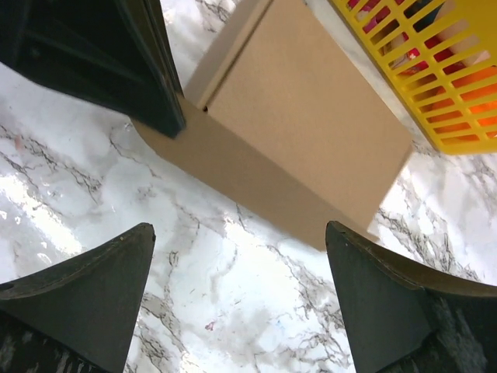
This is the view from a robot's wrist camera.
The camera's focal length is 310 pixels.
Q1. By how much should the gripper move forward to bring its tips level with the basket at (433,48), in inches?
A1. 7.2 inches

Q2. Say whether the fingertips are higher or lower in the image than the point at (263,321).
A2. higher

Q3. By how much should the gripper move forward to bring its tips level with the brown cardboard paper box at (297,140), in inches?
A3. 2.9 inches

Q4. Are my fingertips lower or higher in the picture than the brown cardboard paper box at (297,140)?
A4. lower

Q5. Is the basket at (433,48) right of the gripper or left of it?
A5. right

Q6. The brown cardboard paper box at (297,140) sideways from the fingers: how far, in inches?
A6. right: 1.5 inches

